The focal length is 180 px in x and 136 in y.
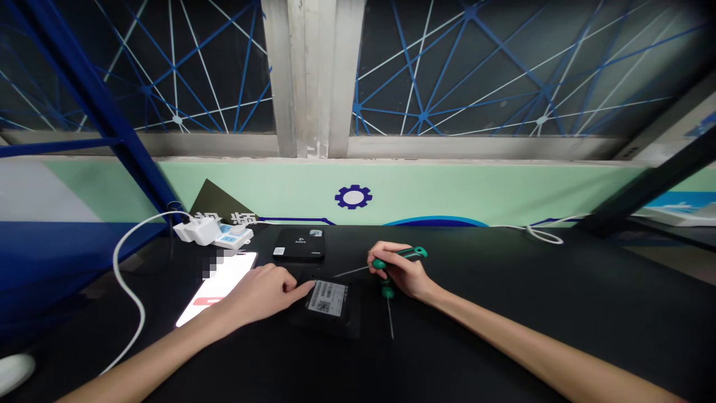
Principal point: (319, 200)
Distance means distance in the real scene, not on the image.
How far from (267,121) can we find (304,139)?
12.5cm

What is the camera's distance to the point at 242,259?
35.9cm

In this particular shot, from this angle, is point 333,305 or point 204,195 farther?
point 204,195

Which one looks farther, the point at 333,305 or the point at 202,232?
the point at 202,232

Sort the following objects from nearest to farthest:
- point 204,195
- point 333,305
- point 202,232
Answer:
point 333,305
point 202,232
point 204,195

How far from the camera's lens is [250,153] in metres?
0.49

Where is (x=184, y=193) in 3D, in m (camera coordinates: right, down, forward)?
(-0.349, -0.024, 0.454)

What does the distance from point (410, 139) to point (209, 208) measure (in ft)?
1.98

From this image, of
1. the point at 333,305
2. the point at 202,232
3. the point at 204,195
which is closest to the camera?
the point at 333,305

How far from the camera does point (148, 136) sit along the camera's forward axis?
457mm

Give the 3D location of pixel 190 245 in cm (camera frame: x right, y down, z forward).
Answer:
(-30.7, 14.1, 41.9)

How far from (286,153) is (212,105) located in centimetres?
22.3

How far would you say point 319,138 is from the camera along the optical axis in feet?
1.37

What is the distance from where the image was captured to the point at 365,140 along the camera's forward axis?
47.4 centimetres

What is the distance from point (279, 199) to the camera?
462 mm

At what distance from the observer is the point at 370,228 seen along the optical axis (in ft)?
1.70

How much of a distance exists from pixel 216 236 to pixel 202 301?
167 millimetres

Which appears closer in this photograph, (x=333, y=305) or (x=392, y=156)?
(x=333, y=305)

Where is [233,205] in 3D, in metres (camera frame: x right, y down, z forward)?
(-0.234, 0.017, 0.480)

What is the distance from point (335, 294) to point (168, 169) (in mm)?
492

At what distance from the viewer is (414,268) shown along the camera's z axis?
0.785ft

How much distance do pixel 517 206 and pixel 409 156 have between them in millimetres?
355

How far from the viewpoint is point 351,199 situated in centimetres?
45.6
